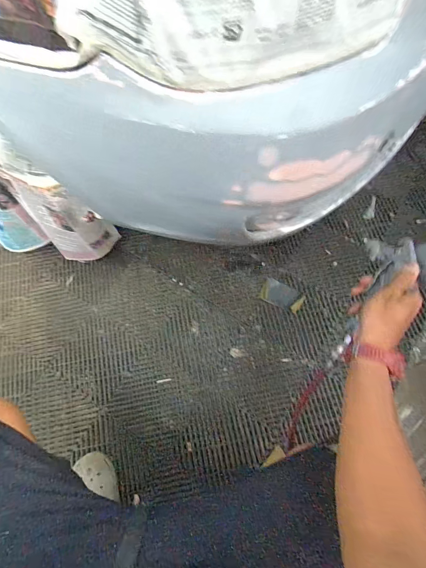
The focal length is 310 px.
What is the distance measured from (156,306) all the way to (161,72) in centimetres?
62.9

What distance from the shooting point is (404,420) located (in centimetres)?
105.3

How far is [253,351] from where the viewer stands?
33.28 inches

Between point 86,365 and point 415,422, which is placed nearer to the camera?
point 86,365

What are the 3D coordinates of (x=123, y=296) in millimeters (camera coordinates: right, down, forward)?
(-269, 41, 912)

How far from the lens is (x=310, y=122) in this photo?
40.6cm

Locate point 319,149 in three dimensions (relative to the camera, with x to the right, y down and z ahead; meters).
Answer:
(0.144, -0.182, 0.431)

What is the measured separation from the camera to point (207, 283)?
92.0 cm

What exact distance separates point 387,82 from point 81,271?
849mm

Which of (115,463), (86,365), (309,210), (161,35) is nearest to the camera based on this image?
(161,35)

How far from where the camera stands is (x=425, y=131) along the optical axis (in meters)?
1.226

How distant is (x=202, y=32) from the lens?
12.85 inches

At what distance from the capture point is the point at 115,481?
69.5cm

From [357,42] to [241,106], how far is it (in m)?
0.157

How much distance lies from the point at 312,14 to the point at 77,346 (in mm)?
844

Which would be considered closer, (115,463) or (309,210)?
(309,210)

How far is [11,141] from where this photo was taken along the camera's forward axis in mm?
514

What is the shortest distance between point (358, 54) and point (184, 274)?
646mm

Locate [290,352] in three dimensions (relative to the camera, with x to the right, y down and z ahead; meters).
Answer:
(0.212, 0.189, 0.836)

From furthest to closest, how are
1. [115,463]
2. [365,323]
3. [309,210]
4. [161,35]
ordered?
[115,463]
[309,210]
[365,323]
[161,35]

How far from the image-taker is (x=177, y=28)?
1.046 feet

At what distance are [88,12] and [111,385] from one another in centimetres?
75.1

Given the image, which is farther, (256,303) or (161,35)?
(256,303)
